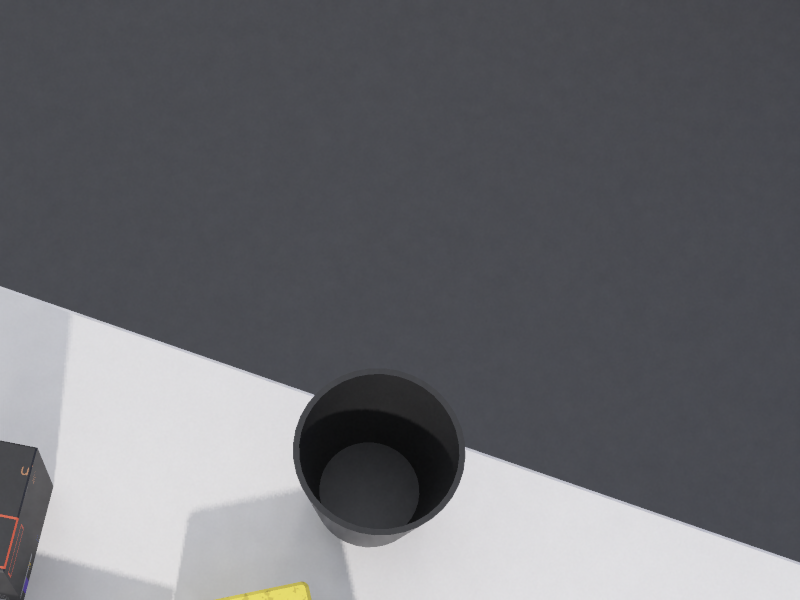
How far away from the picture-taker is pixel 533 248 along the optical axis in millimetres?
1726

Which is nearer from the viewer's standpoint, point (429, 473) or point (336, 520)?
point (336, 520)

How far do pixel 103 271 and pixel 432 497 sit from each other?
874 millimetres

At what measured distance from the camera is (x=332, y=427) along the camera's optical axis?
0.882 metres

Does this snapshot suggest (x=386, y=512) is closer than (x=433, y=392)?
No

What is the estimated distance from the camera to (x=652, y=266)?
1.730 metres

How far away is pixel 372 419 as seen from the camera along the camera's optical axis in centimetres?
89.2

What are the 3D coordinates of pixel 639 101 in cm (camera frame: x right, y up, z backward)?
(24.5, 20.3, -179.4)

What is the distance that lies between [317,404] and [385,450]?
0.083 metres

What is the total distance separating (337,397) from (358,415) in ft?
0.105

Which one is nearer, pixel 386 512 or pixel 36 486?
pixel 36 486

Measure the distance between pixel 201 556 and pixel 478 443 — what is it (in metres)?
0.779

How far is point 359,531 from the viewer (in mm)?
821

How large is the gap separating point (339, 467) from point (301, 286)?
792 mm

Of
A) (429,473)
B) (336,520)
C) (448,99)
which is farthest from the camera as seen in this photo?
(448,99)

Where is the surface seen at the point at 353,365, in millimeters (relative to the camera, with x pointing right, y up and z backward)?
(-44, -62, -1669)

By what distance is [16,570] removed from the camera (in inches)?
33.04

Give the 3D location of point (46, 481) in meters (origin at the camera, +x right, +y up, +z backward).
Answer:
(-0.176, -0.091, -0.874)

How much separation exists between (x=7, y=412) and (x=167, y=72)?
900 mm

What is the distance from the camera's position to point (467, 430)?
165.5 centimetres

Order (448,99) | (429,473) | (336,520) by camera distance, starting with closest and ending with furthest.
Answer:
(336,520), (429,473), (448,99)

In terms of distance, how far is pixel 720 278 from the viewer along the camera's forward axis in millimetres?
1731

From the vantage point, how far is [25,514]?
0.834 m
